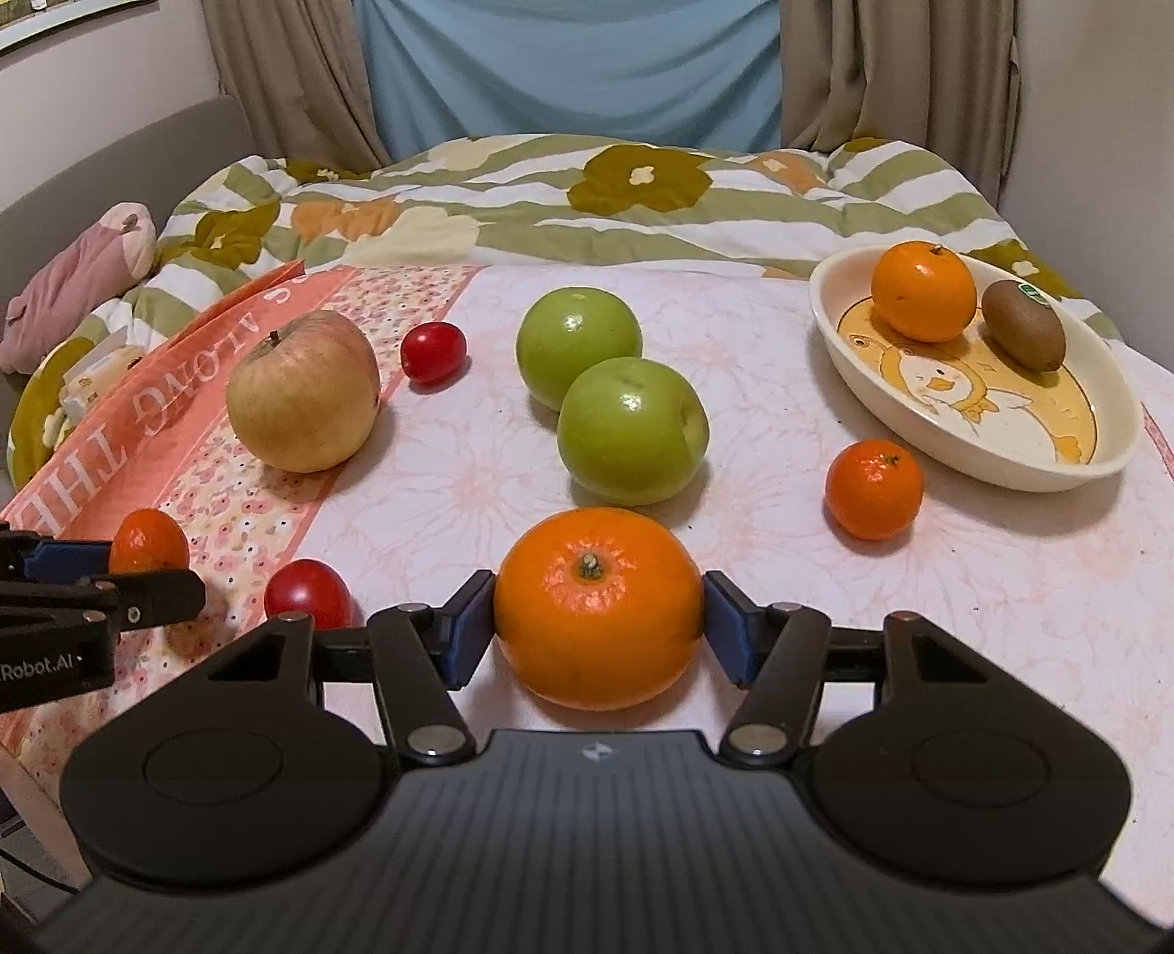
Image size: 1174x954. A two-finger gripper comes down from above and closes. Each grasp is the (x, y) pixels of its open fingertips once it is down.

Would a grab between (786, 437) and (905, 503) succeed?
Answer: No

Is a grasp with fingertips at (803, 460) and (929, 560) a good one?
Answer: Yes

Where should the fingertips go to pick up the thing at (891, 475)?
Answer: [[800, 473], [934, 539]]

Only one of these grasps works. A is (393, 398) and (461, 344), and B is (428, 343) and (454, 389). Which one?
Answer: B

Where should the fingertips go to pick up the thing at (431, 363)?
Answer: [[387, 356], [489, 382]]

